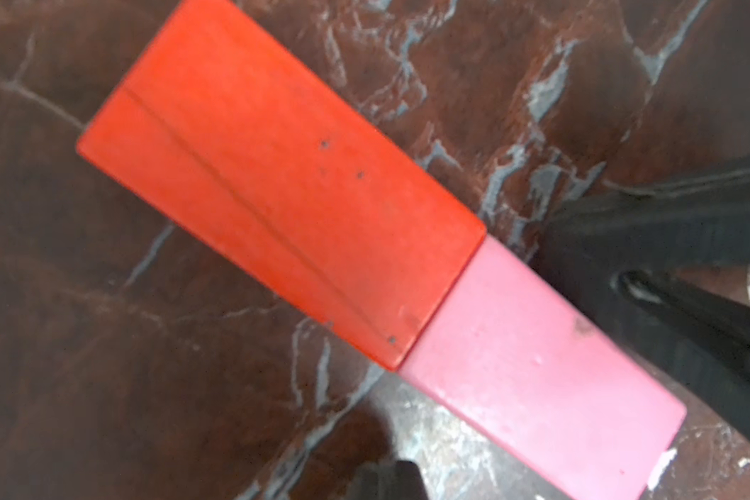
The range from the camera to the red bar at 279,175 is 7 cm.
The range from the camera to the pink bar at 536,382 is 9 cm.
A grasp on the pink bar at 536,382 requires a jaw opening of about 3 cm.
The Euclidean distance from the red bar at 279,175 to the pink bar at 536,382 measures 6 cm.
